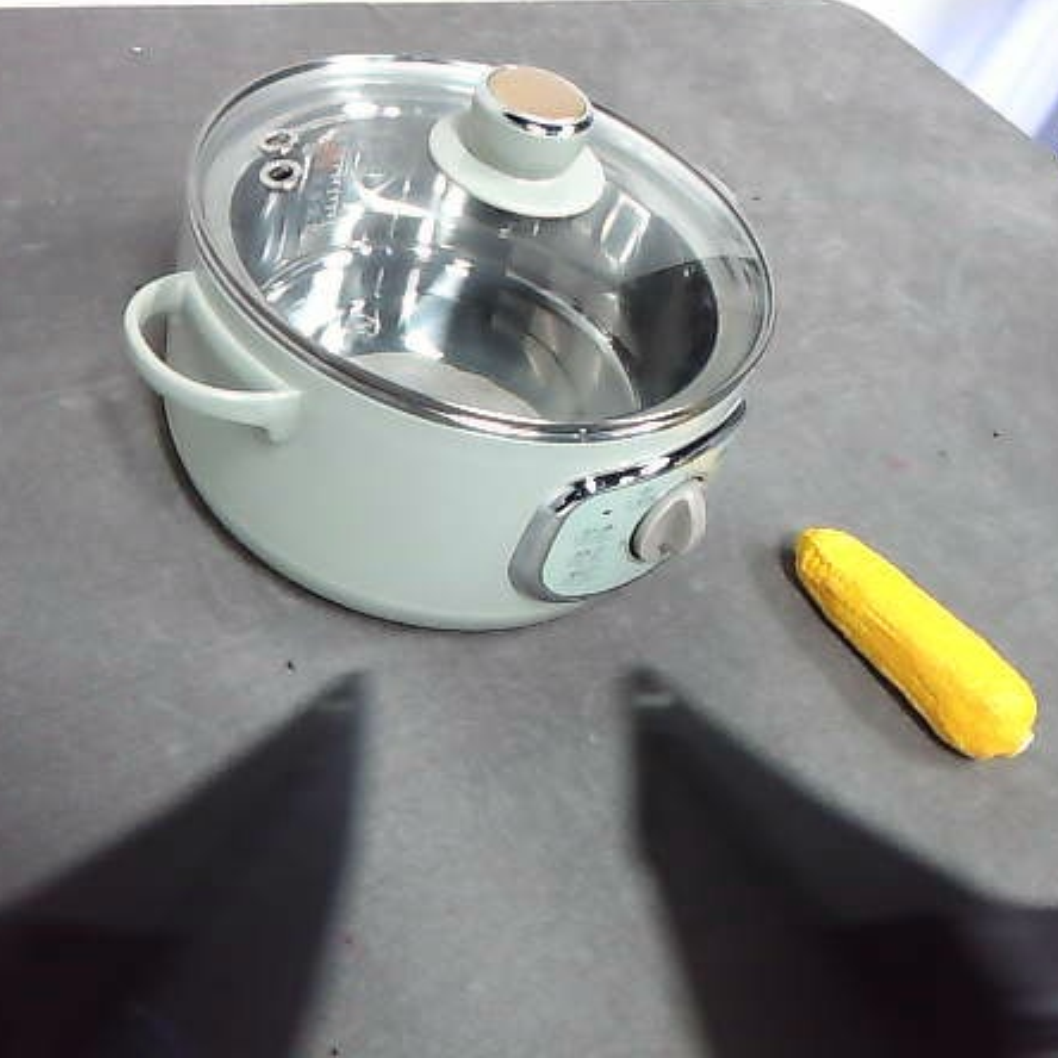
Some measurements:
By my estimate, the corn @ x=913, y=644 is 48.3 cm from the camera.
A grasp on the corn @ x=913, y=644 requires a jaw opening of about 4.4 cm.
The pot @ x=406, y=511 has a width of 21.8 cm.
